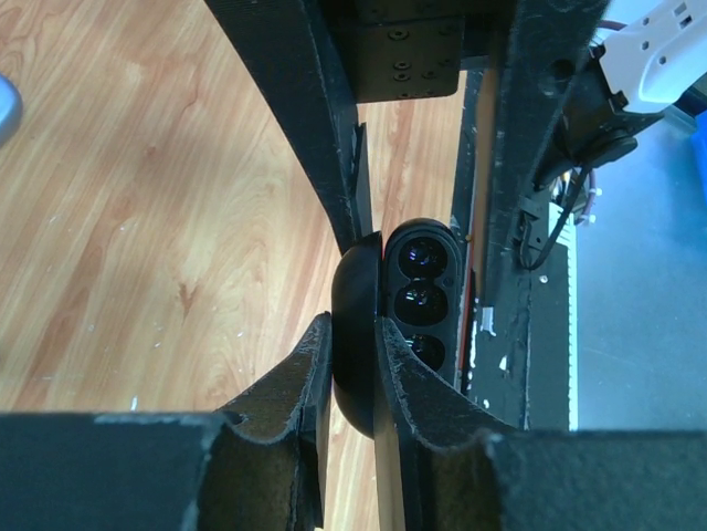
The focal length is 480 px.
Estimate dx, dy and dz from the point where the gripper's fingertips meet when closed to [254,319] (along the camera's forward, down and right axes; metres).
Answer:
(0.195, 0.020, -0.071)

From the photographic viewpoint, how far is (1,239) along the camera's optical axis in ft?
0.951

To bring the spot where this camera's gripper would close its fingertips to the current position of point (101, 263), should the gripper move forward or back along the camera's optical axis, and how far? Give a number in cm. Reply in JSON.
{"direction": "forward", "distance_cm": 16.1}

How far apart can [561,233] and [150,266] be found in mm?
420

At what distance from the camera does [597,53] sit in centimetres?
39.7

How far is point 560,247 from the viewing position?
0.515 metres

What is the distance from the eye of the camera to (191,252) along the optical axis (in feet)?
1.112

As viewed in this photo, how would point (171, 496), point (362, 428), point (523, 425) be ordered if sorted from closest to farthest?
1. point (171, 496)
2. point (362, 428)
3. point (523, 425)

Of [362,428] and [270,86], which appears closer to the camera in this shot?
[270,86]

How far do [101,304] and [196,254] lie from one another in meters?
0.069

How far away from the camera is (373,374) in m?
0.133

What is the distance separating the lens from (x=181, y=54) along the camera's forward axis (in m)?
0.385

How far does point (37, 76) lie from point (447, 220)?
1.131 ft

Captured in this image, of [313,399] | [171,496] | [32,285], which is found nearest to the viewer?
[171,496]

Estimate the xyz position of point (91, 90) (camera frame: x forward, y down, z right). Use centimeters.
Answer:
(34.4, -12.6, -18.8)

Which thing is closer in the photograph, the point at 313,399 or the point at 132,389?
the point at 313,399

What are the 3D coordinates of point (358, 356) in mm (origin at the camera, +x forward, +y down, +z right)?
(133, 25, 1)

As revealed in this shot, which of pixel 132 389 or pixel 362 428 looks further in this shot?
pixel 132 389

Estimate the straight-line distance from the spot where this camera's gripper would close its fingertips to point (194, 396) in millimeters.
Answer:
202

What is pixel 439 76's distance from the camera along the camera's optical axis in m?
0.161

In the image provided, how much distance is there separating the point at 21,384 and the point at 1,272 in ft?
0.223

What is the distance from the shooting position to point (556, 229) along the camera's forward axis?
0.488 metres

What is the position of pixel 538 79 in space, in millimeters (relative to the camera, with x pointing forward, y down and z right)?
(114, -45, 45)

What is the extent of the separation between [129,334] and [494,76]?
0.893 feet

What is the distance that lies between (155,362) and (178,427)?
300 millimetres

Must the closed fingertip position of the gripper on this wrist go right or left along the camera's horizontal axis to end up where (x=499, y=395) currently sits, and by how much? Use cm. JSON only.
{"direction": "right", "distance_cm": 12.9}

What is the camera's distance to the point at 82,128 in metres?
0.332
